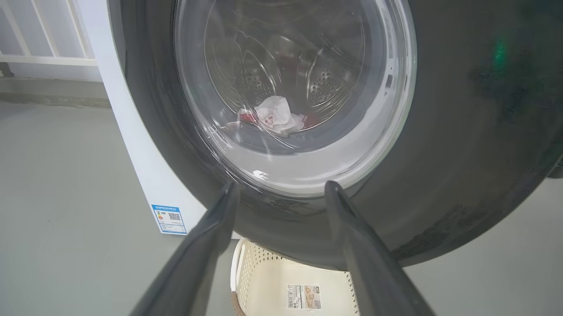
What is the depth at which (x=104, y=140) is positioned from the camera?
3.162 ft

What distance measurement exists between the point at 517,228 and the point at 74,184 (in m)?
1.664

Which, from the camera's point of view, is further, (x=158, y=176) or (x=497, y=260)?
(x=497, y=260)

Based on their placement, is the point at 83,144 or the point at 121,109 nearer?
the point at 121,109

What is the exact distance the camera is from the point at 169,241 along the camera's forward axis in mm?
611

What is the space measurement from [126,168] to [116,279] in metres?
0.461

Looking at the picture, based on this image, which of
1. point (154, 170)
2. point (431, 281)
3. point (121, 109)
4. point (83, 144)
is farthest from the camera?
point (83, 144)

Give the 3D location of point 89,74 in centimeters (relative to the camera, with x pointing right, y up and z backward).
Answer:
(-110.0, 54.9, -116.7)

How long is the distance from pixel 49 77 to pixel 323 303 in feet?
6.008

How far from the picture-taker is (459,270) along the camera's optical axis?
614 mm

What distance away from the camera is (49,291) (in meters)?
0.475

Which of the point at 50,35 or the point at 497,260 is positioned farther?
the point at 50,35

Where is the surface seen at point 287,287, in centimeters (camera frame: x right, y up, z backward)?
(1.5, -29.8, -53.6)

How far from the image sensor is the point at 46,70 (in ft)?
3.765

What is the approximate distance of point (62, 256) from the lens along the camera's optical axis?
21.55 inches

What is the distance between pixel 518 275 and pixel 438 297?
31.4cm

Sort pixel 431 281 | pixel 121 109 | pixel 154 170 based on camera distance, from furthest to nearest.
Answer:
pixel 431 281
pixel 154 170
pixel 121 109

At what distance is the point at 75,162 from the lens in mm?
830

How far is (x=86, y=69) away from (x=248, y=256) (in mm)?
1434

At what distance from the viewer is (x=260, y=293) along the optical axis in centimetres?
52.0

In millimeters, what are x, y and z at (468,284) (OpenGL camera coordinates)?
(528, -326, -581)

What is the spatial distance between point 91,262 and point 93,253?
0.096 feet

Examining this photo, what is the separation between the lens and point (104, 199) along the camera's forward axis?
70.6 cm
